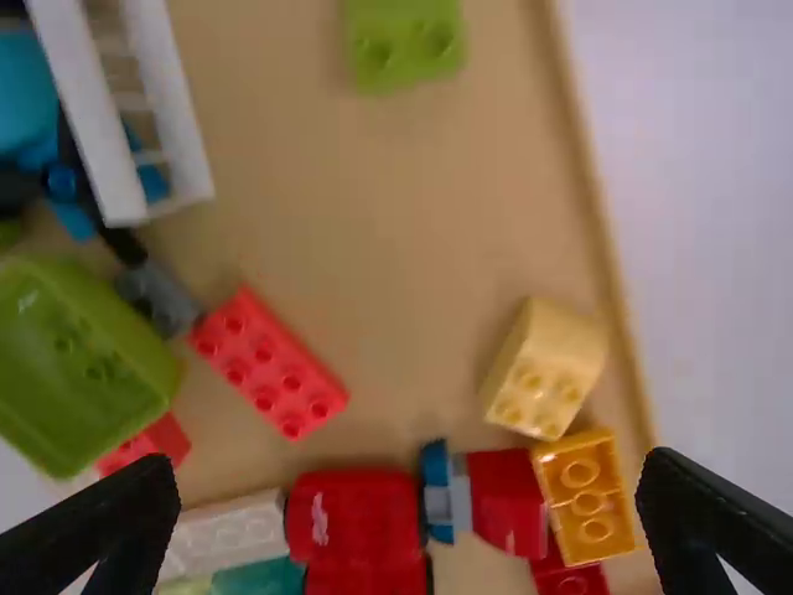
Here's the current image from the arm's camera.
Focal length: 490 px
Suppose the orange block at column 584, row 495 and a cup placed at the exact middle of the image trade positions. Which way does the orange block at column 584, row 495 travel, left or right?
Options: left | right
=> left
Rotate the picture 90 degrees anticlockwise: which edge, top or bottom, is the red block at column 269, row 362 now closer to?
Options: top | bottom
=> bottom
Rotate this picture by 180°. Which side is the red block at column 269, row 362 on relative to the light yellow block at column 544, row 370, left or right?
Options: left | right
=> right
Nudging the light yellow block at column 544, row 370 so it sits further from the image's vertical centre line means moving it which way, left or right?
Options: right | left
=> right
